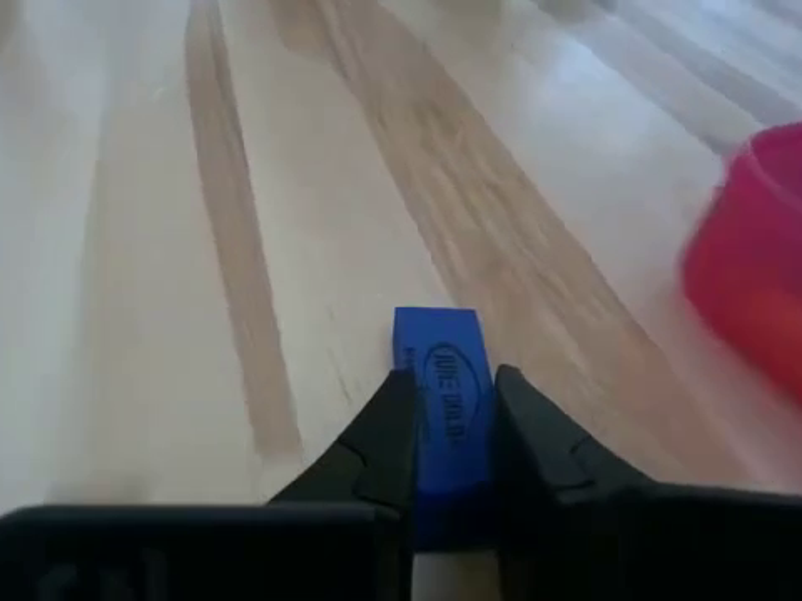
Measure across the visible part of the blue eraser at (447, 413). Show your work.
Real size ≈ 5.0 cm
Edge pixels: (435, 308), (464, 550)
Apparent size = sqrt((464 - 435)^2 + (550 - 308)^2) = 244 px
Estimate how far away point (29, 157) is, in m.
0.168
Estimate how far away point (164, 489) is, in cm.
10.2
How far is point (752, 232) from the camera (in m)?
0.121
